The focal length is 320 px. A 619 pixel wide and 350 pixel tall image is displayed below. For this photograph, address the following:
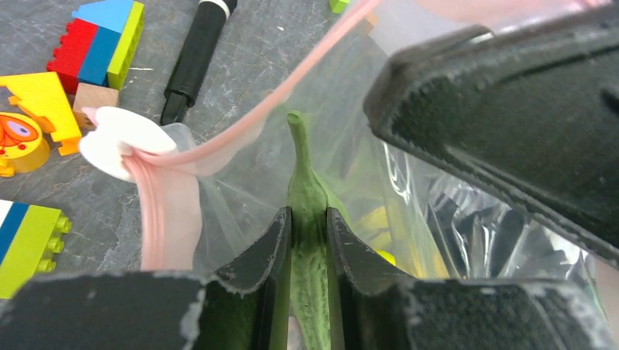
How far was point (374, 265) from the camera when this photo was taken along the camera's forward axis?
8.2 cm

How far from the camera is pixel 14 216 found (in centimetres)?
22.2

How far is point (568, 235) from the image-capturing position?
6.0cm

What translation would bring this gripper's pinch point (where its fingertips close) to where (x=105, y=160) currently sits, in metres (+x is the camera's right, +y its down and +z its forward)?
(-0.137, -0.029, 0.058)

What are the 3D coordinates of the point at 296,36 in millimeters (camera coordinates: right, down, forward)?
(-27, -209, 471)

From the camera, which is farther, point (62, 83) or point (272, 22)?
point (272, 22)

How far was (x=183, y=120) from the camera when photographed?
13.33 inches

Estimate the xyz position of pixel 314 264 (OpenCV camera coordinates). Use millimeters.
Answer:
(0, 41, 146)

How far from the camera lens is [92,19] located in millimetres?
299

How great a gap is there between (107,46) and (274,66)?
0.196m

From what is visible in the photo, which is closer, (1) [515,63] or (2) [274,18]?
(1) [515,63]

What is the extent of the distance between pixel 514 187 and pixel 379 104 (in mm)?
30

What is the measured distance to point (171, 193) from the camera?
22.4 cm

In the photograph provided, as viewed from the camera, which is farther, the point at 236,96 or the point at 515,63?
the point at 236,96

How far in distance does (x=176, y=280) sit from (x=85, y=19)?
0.368 metres

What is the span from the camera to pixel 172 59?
35.9cm

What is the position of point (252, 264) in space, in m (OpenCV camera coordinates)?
(-0.016, 0.023, 0.082)

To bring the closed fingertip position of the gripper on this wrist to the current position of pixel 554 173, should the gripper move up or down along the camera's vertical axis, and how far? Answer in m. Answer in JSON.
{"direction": "up", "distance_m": 0.019}

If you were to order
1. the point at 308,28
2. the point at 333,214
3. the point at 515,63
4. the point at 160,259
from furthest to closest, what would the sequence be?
the point at 308,28 > the point at 160,259 > the point at 333,214 > the point at 515,63

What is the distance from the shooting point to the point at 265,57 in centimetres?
42.7

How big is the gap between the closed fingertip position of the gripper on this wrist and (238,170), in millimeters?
217

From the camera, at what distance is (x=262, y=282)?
66mm

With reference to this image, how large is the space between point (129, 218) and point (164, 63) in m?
0.179

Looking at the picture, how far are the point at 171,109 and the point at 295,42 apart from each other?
0.750ft

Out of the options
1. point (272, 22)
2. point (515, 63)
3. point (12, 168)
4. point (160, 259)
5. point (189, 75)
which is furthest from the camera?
point (272, 22)

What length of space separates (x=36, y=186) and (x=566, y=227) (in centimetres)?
34.3

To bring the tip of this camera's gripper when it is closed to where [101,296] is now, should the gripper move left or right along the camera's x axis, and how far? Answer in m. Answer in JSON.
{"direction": "left", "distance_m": 0.020}
